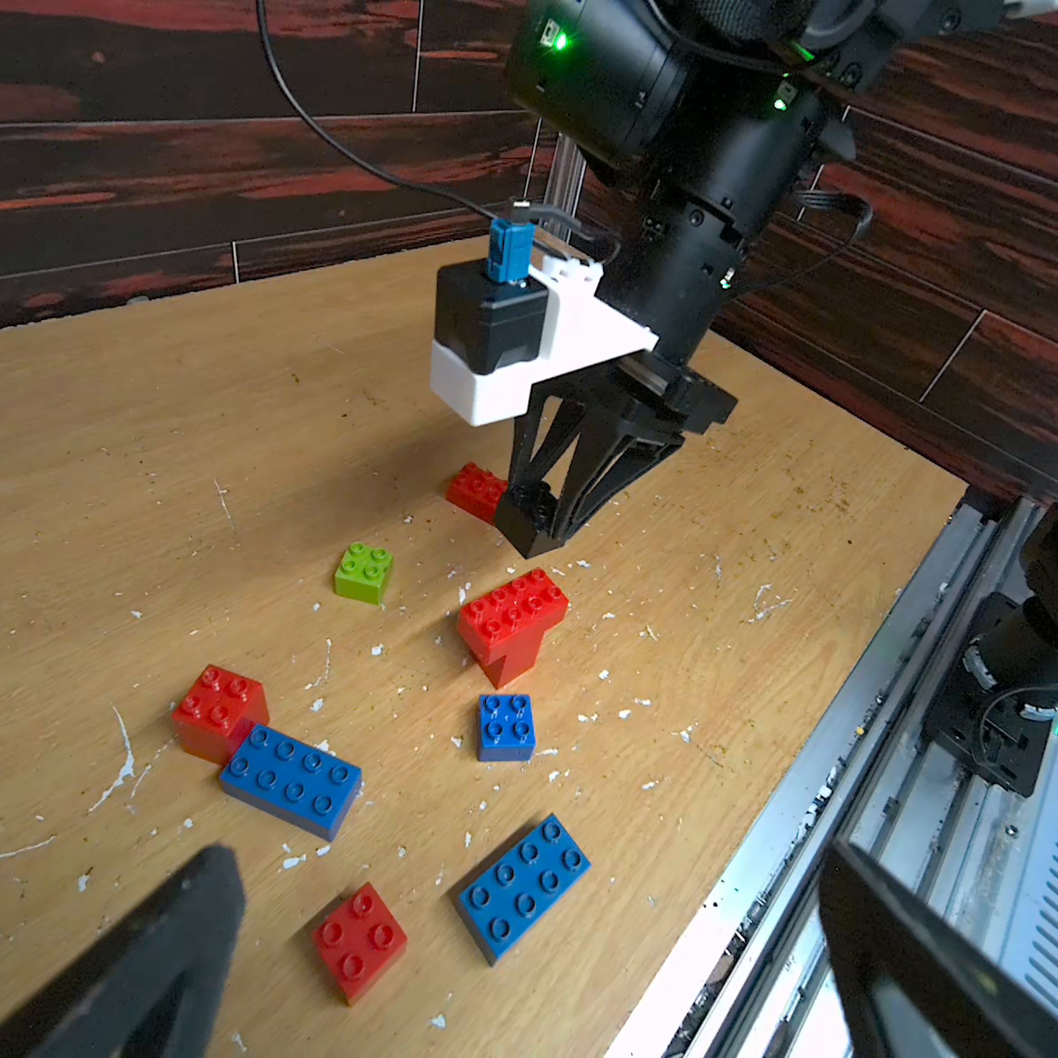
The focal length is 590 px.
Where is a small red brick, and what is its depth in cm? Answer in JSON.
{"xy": [361, 941], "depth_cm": 26.6}
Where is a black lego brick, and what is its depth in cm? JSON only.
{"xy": [528, 522], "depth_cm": 30.8}
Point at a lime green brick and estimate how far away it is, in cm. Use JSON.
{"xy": [365, 570], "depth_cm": 39.9}
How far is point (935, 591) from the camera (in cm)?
53.8
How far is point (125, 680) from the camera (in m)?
0.34
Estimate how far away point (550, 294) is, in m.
0.21
